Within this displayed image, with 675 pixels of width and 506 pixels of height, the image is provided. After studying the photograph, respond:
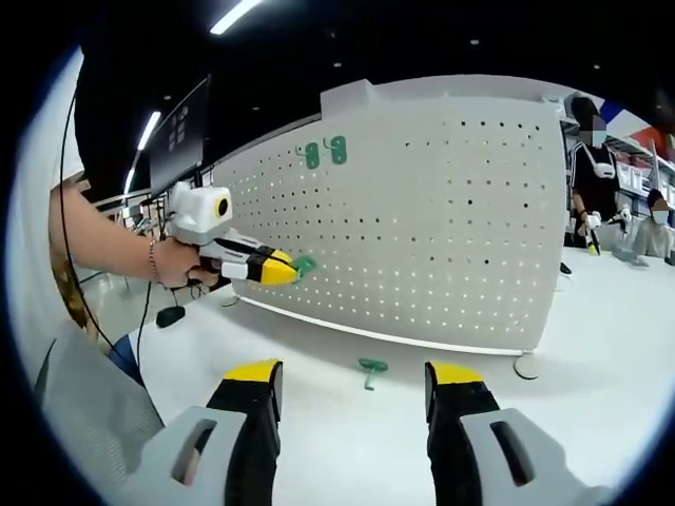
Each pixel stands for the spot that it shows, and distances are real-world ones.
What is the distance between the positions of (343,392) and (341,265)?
0.660 ft

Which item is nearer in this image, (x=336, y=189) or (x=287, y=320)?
(x=336, y=189)

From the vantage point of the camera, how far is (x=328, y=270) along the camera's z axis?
38.5 cm

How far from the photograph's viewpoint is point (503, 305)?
10.21 inches

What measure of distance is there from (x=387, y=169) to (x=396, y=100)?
281.4cm

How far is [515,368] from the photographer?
23.6cm

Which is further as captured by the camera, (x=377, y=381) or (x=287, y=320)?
(x=287, y=320)

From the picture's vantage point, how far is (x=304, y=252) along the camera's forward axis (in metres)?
0.40

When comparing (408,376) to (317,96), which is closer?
(408,376)

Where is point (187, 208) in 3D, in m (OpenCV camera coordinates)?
(-0.194, -0.061, 0.210)

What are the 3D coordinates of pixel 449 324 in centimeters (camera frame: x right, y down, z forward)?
(15.2, 9.9, 30.8)

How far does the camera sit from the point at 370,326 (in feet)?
1.24

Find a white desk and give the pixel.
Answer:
(591, 422)

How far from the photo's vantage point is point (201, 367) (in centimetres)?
30.0

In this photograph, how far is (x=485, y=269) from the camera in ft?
0.86

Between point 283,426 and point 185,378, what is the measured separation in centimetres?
21.0

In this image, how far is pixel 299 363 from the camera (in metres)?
0.33
